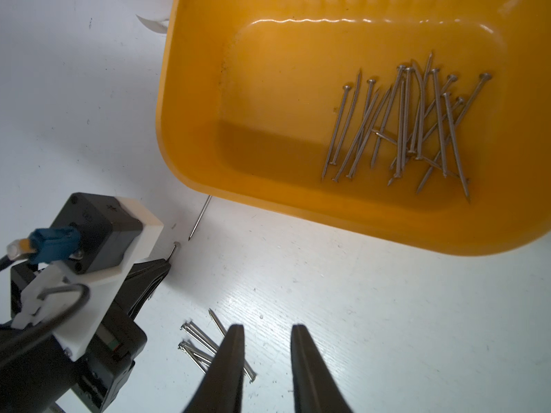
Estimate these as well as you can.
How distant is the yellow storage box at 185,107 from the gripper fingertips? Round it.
0.17 metres.
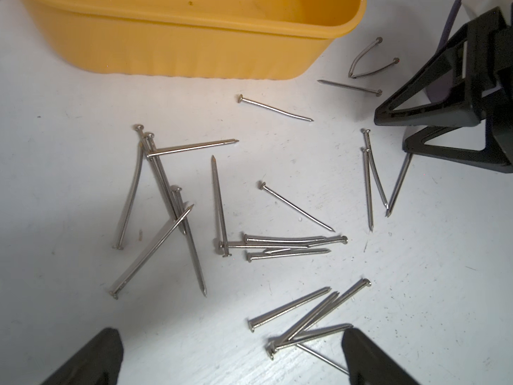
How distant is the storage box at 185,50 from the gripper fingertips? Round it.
0.17 metres.
